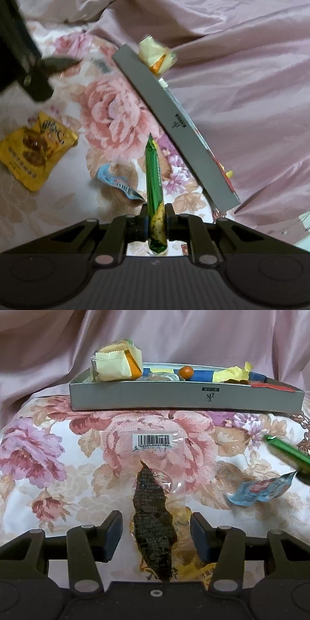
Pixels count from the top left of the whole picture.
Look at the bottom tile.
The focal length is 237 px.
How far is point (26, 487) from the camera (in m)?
0.244
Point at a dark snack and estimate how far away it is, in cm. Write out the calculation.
Position in the image: (151, 512)
Edges: (133, 525), (172, 516)
Span in pixels = √((172 − 133)² + (525 − 516)²) = 40 px
True span ≈ 2.5 cm
Depth = focal length × true span / span in pixels = 237 × 2.5 / 40 = 14.8 cm
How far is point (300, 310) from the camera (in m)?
0.512
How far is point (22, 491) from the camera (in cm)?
23.9
